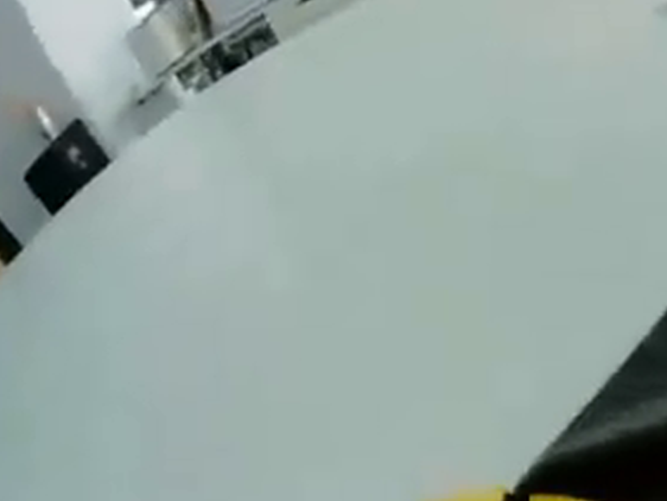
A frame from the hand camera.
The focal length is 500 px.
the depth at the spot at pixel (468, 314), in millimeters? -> Close to 175 millimeters.
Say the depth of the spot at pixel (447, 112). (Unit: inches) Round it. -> 12 inches.
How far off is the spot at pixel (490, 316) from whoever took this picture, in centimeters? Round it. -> It's roughly 17 centimeters from the lens.
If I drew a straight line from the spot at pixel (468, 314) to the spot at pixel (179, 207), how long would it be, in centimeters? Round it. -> It comes to 35 centimeters.
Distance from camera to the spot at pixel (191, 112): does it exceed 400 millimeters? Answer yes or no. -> Yes
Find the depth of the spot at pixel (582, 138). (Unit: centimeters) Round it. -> Its depth is about 21 centimeters.
